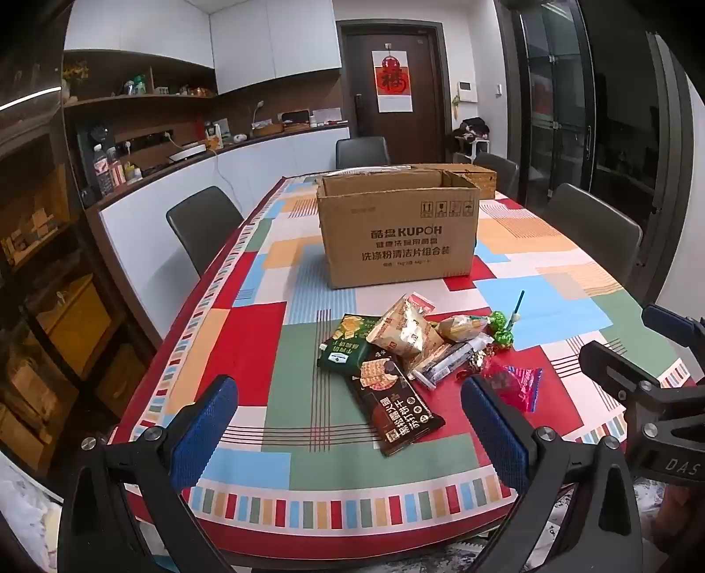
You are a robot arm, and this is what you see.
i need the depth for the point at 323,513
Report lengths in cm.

17.5

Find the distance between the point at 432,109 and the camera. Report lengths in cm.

208.6

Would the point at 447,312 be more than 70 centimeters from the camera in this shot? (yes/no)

No.

